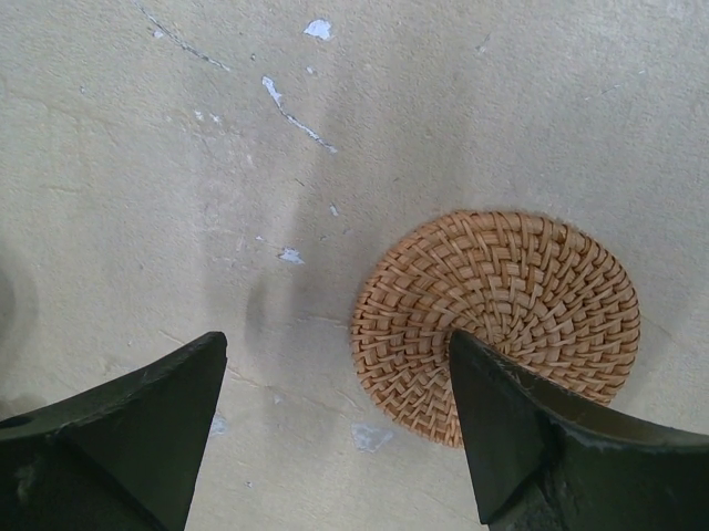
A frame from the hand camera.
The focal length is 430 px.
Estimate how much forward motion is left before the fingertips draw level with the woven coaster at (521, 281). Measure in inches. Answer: 0.4 in
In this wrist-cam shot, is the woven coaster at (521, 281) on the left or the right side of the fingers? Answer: right
